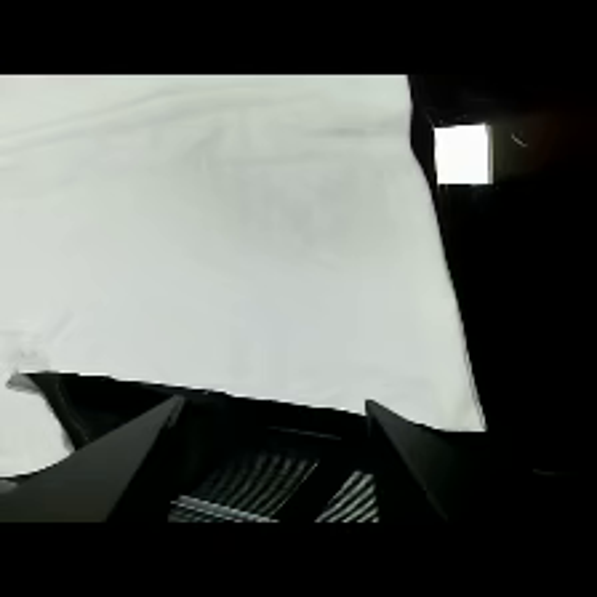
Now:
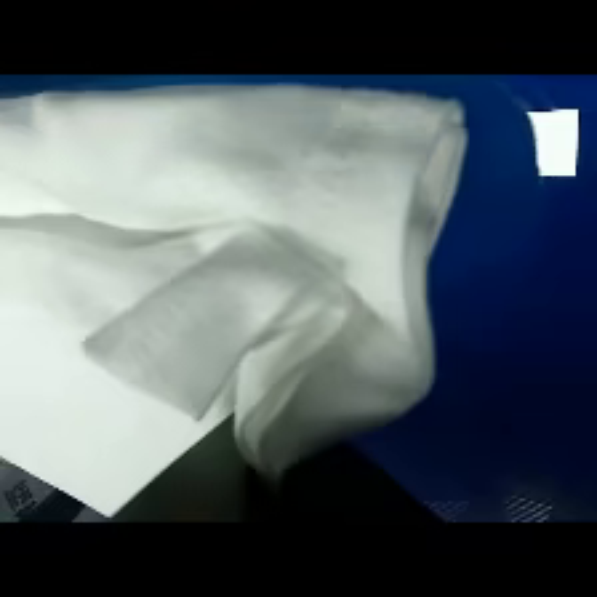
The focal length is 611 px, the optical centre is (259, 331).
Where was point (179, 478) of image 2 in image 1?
on the gripper
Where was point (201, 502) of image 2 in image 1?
on the gripper
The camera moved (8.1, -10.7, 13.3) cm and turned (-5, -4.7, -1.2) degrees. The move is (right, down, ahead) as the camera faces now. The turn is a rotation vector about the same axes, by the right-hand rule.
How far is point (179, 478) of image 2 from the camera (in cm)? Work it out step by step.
Match in image 1: it moves with the camera, so can't triangulate
Depth ≈ 11.4 cm
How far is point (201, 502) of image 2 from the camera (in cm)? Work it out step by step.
Match in image 1: it moves with the camera, so can't triangulate
Depth ≈ 10.5 cm
